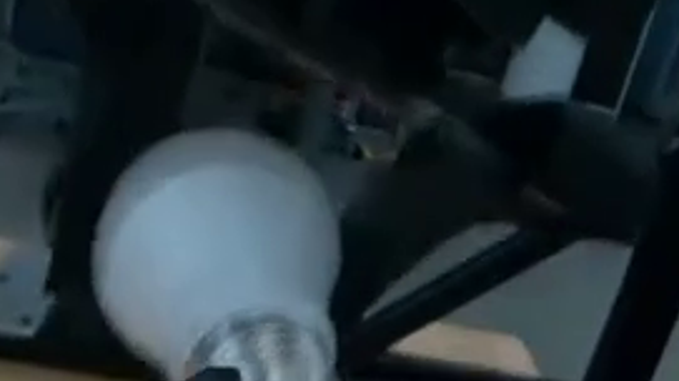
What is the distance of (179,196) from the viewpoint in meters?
0.182

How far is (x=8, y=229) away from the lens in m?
2.494

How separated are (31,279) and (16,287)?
0.047 feet

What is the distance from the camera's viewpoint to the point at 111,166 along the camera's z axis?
7.75 inches

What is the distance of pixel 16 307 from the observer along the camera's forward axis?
53.8 centimetres

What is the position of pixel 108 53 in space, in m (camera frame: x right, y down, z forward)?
(-0.051, -0.030, 0.189)

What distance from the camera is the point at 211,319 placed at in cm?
16.0

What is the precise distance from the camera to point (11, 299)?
544 mm

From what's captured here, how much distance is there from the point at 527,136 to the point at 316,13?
2.49 inches

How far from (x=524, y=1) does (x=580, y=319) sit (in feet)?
9.069

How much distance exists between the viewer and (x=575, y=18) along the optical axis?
0.516 ft

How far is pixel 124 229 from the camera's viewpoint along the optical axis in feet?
0.604

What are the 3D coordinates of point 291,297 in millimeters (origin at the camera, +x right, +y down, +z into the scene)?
(-10, 22, 167)

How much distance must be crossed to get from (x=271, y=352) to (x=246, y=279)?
20 millimetres

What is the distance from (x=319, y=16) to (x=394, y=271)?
2.62 inches

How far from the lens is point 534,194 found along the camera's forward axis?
0.206 meters

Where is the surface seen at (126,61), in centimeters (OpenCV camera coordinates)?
(-4.8, -2.9, 19.0)
